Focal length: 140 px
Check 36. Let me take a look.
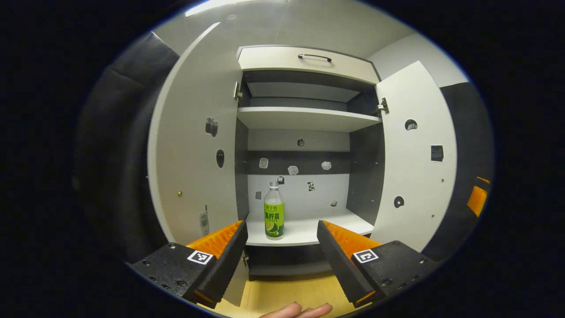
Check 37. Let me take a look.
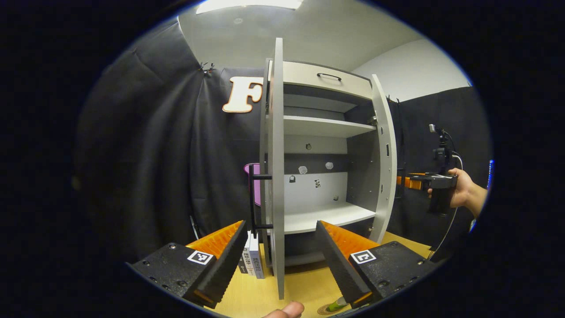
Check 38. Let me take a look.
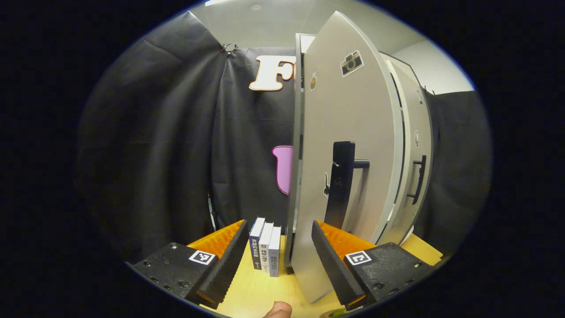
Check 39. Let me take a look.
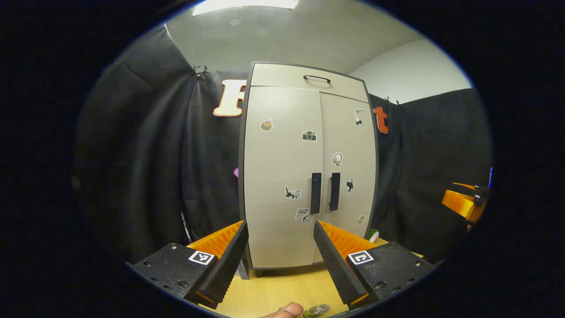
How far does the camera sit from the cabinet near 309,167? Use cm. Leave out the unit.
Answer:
40.1
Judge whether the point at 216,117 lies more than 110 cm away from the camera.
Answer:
no
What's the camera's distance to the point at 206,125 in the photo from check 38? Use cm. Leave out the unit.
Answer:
56.6
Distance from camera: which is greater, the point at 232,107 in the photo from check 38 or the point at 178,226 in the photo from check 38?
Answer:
point at 232,107 in the photo from check 38
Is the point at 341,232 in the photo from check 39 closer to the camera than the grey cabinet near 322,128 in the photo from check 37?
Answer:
yes
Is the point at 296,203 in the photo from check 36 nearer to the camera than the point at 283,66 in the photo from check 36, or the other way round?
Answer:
point at 283,66 in the photo from check 36
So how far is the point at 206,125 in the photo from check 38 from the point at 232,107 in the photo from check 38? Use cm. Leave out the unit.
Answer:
16.9
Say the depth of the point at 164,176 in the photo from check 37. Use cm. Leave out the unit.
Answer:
43.5
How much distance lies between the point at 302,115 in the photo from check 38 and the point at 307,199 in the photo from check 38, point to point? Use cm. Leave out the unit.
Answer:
21.7
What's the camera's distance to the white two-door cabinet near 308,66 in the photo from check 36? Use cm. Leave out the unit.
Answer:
34.1
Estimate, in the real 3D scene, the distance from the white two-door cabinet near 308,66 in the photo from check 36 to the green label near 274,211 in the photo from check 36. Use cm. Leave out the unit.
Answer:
50.2
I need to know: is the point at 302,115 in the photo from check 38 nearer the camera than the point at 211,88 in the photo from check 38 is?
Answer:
yes
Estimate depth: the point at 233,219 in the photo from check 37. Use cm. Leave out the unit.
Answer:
70.4
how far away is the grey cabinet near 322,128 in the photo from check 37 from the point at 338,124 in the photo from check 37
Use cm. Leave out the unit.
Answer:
8.7
